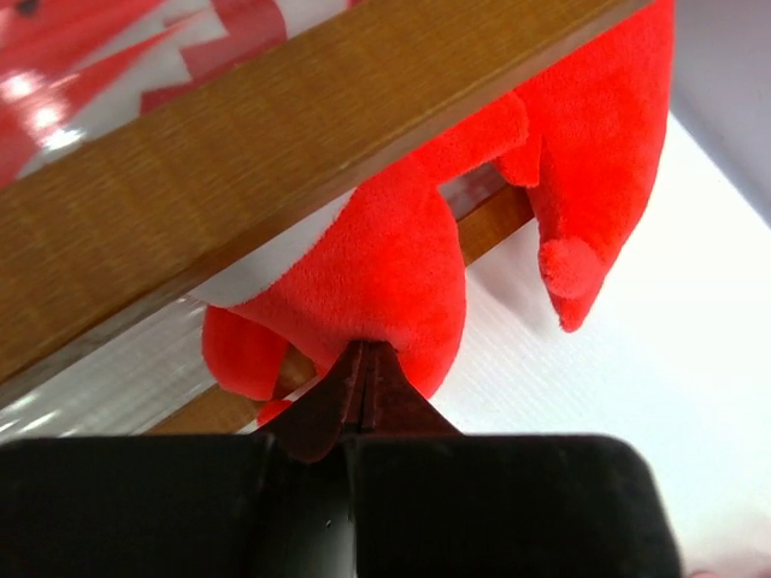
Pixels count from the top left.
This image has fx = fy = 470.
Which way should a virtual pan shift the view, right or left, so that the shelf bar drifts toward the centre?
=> left
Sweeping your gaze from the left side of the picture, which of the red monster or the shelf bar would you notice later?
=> the red monster
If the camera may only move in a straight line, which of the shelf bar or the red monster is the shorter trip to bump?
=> the shelf bar
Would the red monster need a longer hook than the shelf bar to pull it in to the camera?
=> yes
